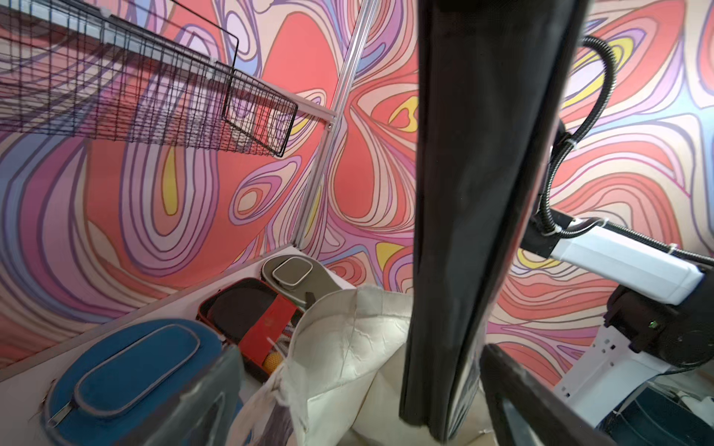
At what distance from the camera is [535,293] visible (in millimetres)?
691

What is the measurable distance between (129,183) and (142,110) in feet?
0.387

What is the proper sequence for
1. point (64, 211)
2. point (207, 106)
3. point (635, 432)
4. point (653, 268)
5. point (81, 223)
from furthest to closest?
point (635, 432), point (207, 106), point (81, 223), point (64, 211), point (653, 268)

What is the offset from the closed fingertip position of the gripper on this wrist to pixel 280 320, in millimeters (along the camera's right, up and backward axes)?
(-176, -163, -469)

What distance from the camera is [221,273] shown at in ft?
2.244

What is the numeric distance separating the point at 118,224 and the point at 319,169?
560 mm

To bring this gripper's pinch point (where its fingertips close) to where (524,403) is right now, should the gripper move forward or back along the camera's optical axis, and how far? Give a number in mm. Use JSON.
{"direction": "back", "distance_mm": 25}

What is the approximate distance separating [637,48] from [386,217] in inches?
26.36

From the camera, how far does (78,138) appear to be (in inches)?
13.29

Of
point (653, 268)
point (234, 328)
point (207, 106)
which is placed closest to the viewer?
point (653, 268)

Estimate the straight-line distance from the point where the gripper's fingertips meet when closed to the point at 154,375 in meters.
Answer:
0.454

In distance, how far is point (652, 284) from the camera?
0.321 metres

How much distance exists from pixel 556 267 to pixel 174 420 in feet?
2.722

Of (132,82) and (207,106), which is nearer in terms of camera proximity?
(132,82)

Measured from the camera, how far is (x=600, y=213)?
60.3cm

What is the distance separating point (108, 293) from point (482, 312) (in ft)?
2.049

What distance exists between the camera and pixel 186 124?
449mm

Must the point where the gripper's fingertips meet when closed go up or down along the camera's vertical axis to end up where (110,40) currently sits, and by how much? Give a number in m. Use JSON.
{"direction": "up", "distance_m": 0.247}

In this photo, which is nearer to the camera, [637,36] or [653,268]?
[653,268]

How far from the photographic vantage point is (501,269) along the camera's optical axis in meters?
0.076

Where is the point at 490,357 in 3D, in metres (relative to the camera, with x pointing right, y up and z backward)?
(0.047, -0.046, -0.088)

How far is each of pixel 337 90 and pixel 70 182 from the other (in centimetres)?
65.7

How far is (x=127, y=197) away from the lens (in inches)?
16.64

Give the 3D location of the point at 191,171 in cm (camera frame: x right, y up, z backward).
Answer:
(-34.0, 9.1, -50.9)

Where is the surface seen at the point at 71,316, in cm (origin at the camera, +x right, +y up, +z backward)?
(-47.8, -15.2, -41.5)

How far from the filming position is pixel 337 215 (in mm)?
898

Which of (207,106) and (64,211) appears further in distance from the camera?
(207,106)
